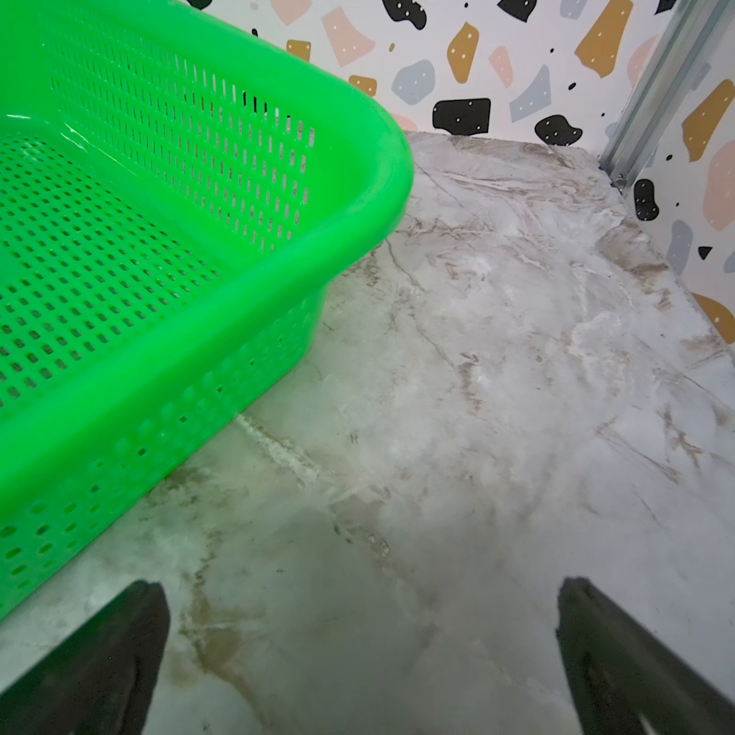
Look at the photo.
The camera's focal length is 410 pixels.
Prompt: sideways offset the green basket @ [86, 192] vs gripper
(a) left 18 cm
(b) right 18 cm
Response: (a)

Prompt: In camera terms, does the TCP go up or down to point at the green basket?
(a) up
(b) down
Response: (a)

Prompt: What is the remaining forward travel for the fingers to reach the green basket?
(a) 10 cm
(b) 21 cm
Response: (b)

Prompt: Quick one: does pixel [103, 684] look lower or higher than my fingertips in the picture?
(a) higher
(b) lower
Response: (b)

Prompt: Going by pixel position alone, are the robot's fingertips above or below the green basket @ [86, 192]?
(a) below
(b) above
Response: (a)

